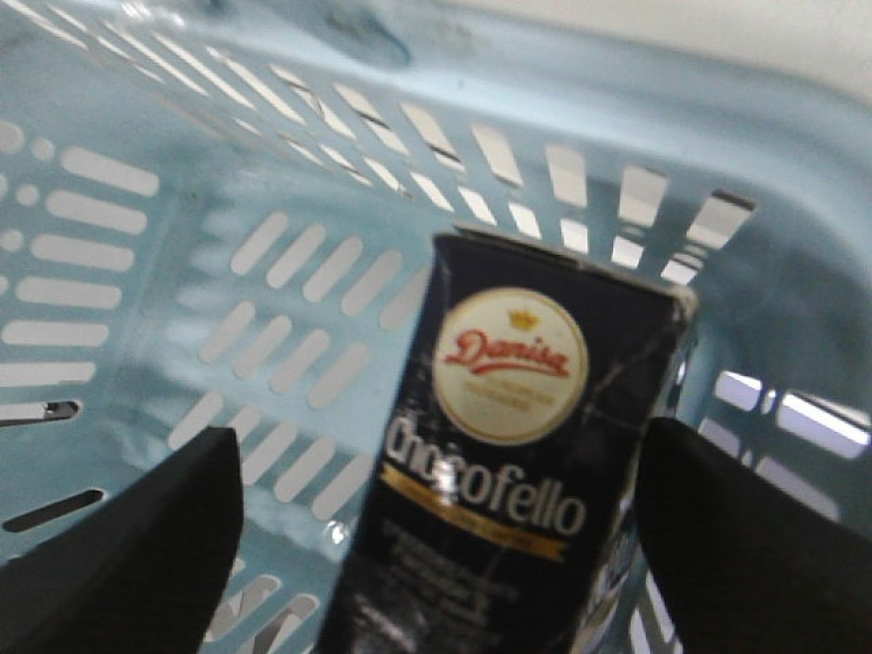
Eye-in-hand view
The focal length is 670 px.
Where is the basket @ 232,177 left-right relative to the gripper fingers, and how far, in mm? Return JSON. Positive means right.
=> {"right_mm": -91}
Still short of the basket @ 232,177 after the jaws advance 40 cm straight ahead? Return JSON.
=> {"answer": false}
